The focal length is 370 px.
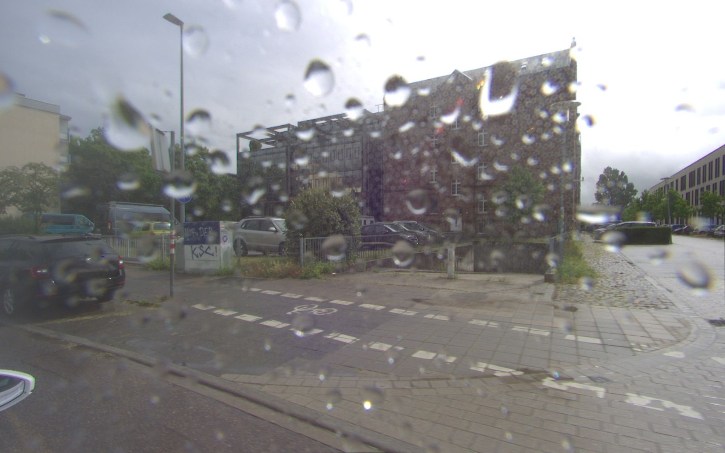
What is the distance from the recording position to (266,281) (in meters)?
9.91

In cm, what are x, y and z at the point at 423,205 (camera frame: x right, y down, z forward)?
(768, -335, 4724)

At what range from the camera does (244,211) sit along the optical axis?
63970 mm

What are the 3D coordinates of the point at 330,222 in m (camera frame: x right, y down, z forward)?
(-1.07, -0.37, 12.45)

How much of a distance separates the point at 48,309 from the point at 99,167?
157 feet

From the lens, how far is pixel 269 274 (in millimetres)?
10615

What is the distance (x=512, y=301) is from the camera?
7.46m

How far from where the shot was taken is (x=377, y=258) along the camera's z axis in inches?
580

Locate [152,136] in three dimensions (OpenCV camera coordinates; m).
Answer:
(-4.13, -1.82, 7.26)

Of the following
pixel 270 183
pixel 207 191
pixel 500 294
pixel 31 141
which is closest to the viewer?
pixel 500 294

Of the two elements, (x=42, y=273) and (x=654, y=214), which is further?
(x=654, y=214)

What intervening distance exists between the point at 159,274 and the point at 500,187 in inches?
1225

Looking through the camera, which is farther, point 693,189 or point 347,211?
point 693,189

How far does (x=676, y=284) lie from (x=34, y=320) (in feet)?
47.2

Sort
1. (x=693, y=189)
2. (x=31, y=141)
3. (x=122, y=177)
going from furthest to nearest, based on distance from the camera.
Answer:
1. (x=693, y=189)
2. (x=122, y=177)
3. (x=31, y=141)

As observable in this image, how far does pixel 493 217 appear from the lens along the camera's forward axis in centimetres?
4283

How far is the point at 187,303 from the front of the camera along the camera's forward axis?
751cm

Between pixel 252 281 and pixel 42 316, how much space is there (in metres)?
4.44

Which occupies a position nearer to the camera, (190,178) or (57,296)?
(57,296)

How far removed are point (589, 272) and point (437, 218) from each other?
35.1 metres

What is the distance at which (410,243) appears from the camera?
17409 mm

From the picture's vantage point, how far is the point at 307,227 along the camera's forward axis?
1229cm

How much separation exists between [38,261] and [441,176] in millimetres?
42238
